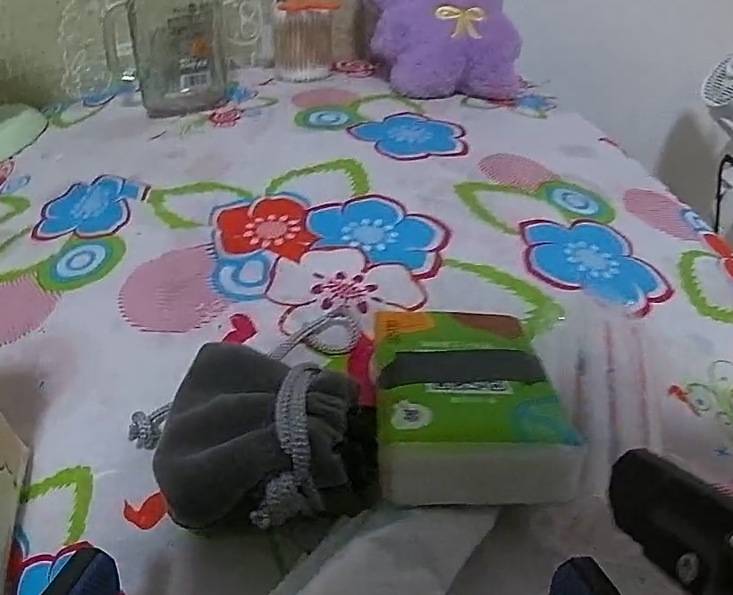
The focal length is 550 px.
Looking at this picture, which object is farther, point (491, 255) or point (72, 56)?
point (72, 56)

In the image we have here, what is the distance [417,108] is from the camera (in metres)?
0.43

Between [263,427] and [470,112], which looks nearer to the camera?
[263,427]

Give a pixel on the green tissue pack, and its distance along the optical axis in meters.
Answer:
(464, 415), 0.136 meters

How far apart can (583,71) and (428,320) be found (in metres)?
0.59

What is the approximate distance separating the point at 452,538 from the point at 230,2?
1.804 feet

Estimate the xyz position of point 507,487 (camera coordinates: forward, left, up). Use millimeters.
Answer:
(132, -37, -48)

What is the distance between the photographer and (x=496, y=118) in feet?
1.40

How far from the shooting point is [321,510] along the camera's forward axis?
0.14 metres

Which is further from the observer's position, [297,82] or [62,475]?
[297,82]

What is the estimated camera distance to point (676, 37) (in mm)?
596

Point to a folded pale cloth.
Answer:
[379, 594]

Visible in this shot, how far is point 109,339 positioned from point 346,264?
110 millimetres

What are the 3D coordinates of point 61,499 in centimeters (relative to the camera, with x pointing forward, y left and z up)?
(15.1, 10.0, -6.3)

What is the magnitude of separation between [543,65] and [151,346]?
58.6 cm

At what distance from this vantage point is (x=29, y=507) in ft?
0.48

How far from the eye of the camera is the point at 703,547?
0.07 meters

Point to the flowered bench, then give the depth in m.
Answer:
(504, 196), 0.312 m

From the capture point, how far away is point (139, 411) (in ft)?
0.60

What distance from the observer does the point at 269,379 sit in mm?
149
